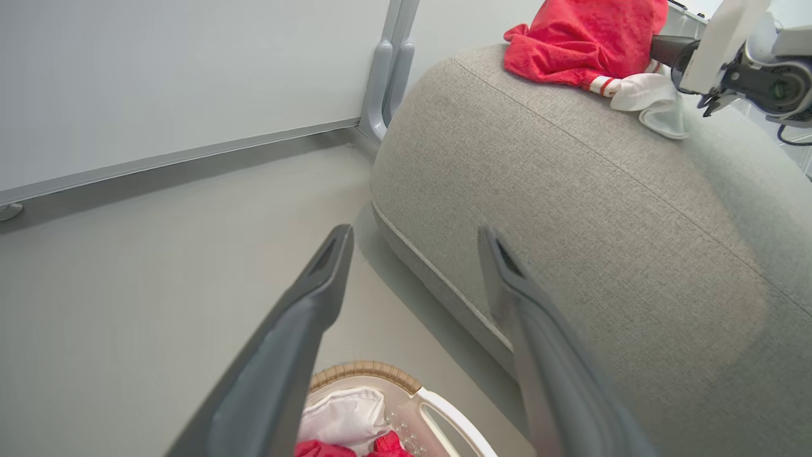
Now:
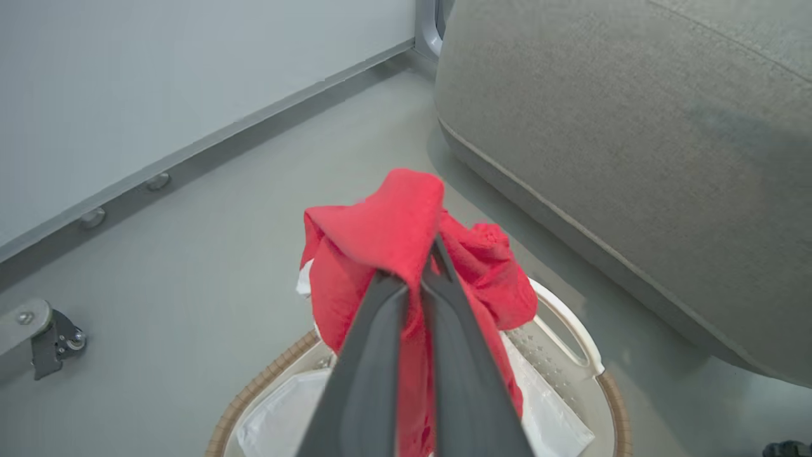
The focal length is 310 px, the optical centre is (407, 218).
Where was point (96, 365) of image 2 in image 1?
out of view
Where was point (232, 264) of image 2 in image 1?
[76, 338]
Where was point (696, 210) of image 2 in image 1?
[612, 337]
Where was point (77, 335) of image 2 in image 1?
out of view
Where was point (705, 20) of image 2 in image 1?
[623, 166]
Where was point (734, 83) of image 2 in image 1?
[647, 225]
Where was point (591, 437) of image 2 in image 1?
out of view
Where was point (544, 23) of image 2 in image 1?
[485, 138]
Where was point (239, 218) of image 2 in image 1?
[105, 276]
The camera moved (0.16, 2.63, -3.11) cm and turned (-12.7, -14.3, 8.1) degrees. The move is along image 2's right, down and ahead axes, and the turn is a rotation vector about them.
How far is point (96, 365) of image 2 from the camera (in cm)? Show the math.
Match in image 1: out of view, so can't triangulate
Estimated depth ≈ 36.5 cm
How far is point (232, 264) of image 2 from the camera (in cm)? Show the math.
Match in image 1: (76, 338)
Lens distortion: too large to triangulate
Estimated depth ≈ 44.4 cm
